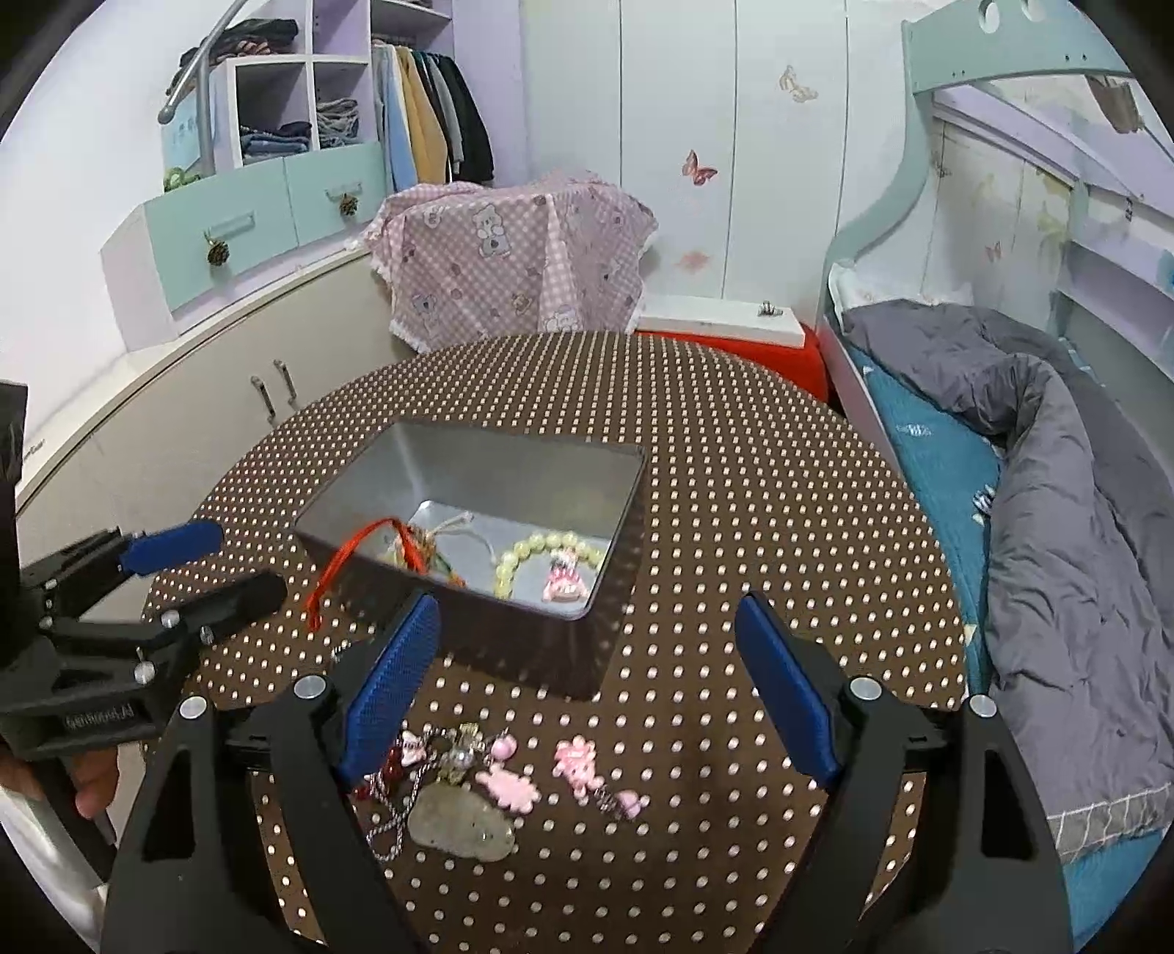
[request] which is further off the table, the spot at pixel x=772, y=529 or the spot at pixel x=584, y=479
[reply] The spot at pixel x=584, y=479.
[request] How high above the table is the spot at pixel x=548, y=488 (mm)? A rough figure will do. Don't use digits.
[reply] Thirty-four millimetres.
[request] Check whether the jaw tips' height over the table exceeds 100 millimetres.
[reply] No.
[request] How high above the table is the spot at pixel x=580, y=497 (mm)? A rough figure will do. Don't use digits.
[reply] Thirty-two millimetres.
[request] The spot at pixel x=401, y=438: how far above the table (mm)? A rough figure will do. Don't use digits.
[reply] Fifty-five millimetres.
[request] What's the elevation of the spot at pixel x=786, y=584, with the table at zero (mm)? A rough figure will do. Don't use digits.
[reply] Zero millimetres.
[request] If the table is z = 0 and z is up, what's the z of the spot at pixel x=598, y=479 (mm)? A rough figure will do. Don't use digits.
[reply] Forty-six millimetres.
